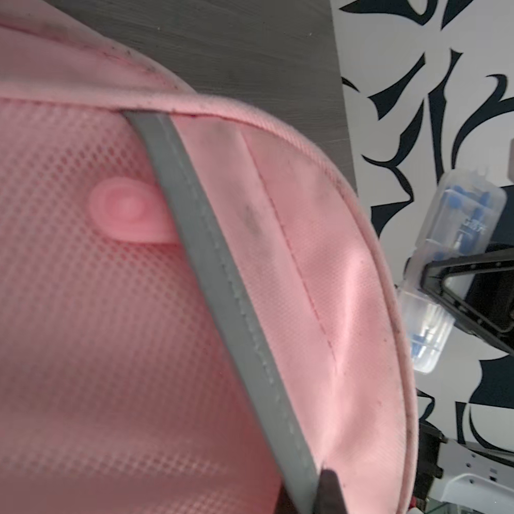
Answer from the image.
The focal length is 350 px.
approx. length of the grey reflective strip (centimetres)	8.1
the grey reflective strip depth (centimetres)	6.9
